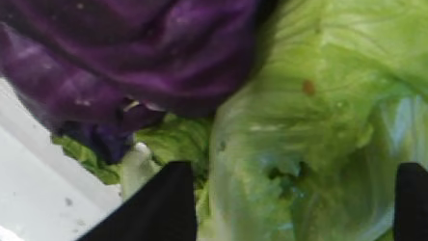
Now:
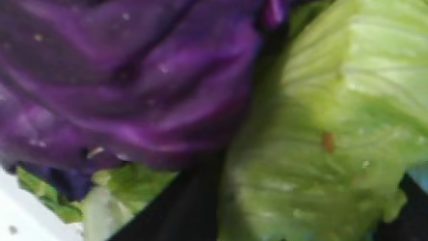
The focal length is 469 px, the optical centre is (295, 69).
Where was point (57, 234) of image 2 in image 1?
[94, 202]
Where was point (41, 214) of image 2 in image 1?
[83, 185]
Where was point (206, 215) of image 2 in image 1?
on the gripper
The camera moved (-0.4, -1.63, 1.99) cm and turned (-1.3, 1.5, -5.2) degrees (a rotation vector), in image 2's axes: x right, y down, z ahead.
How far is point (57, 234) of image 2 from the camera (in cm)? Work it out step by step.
In image 1: (94, 202)
Lens distortion: small
With the camera's turn undone = (94, 202) rotated by (1.3, -1.5, 5.2) degrees = (70, 173)
Disparity in y = 173 - 234 = -61 px
Pixels from centre = 173 - 69 = 104 px
Depth = (focal length * move down - pixels from centre * move ahead) / disparity = (469 * (-1.63) - 104 * 1.99) / (-61) = (-764.47 - 206.96) / (-61) = -971.43 / (-61) = 15.9 cm
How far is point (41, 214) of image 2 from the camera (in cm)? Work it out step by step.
In image 1: (83, 185)
Lens distortion: small
With the camera's turn undone = (83, 185) rotated by (1.3, -1.5, 5.2) degrees = (60, 155)
Disparity in y = 155 - 214 = -59 px
Pixels from centre = 155 - 69 = 86 px
Depth = (focal length * move down - pixels from centre * move ahead) / disparity = (469 * (-1.63) - 86 * 1.99) / (-59) = (-764.47 - 171.14) / (-59) = -935.61 / (-59) = 15.9 cm
